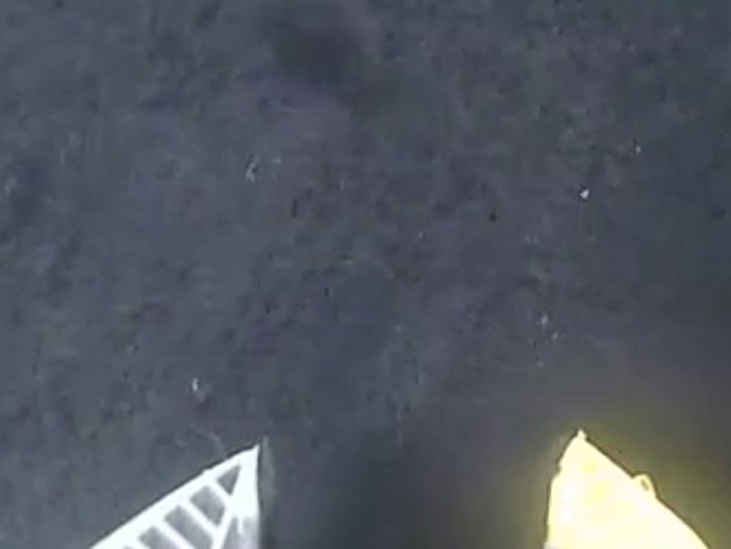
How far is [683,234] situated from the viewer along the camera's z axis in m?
0.155

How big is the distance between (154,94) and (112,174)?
0.52 inches

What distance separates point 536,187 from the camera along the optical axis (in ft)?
0.502

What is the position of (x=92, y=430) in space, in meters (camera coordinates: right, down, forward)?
(-0.039, 0.022, 0.143)

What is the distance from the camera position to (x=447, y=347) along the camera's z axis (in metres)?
0.149

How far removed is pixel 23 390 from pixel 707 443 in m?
0.101

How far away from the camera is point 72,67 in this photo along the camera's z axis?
0.147 meters

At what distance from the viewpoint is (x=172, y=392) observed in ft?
0.474

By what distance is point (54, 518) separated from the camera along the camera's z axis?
141 millimetres

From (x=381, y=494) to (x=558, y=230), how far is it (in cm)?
4.8

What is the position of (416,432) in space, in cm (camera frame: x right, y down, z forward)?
(0.8, 2.3, 14.8)

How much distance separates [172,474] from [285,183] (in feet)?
0.148

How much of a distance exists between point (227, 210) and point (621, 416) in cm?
6.6

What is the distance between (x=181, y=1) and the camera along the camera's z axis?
0.150 meters

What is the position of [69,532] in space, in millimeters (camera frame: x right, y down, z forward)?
(-42, 36, 141)

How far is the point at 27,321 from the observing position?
0.143 meters

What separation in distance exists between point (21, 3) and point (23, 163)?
23 millimetres

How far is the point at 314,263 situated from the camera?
0.487 feet
